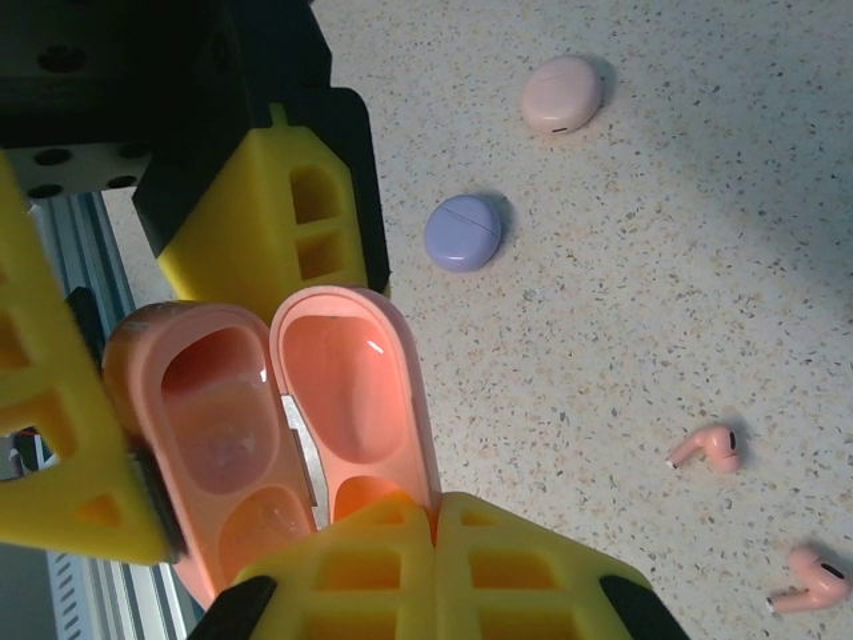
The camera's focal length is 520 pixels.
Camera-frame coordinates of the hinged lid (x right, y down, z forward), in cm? -1.3, 1.0, 8.8
